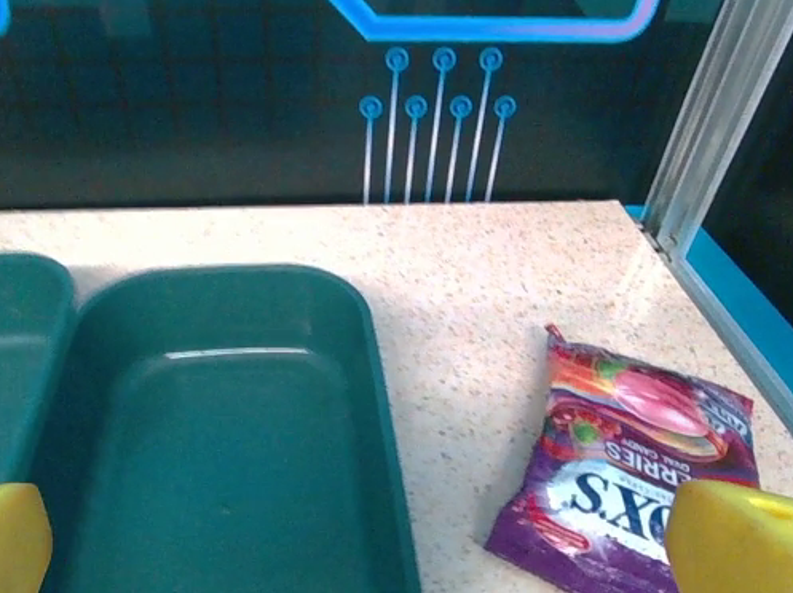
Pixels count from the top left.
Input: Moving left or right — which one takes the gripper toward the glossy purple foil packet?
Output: right
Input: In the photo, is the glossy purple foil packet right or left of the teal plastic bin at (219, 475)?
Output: right
